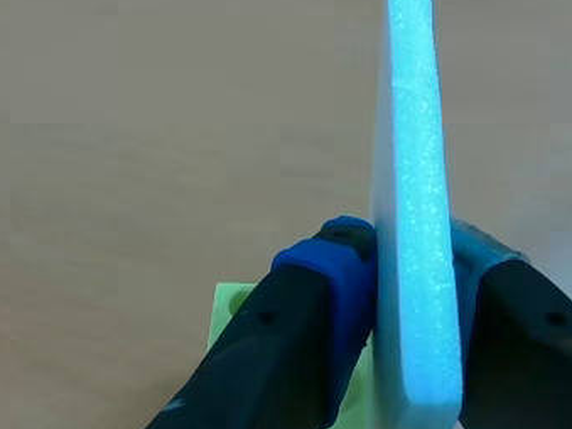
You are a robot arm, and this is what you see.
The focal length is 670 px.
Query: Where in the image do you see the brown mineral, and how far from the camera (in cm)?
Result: This image doesn't seem to have a brown mineral in it.
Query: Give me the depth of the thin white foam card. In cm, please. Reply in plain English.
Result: 9.3 centimeters, roughly.
